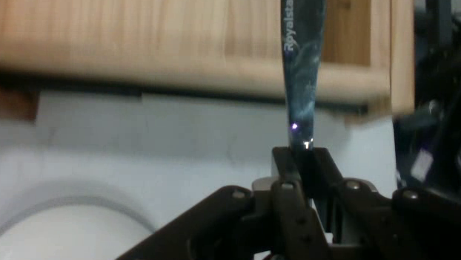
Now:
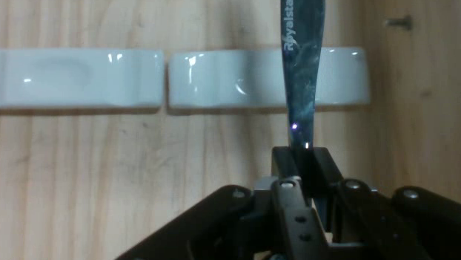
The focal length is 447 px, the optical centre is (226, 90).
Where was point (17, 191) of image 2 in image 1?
out of view
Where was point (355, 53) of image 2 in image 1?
out of view
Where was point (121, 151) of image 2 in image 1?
out of view
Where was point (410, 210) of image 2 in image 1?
on the gripper
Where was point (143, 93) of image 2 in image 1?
out of view
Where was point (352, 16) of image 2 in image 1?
out of view
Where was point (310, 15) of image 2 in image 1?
moved
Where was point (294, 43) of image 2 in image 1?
moved
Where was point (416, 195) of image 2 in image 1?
on the gripper
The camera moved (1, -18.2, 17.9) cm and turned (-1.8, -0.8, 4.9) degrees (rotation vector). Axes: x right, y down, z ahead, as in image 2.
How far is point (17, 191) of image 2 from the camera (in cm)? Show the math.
In image 1: out of view, so can't triangulate
Depth ~ 24.5 cm
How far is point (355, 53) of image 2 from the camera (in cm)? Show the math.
In image 1: out of view, so can't triangulate
Depth ~ 25.4 cm
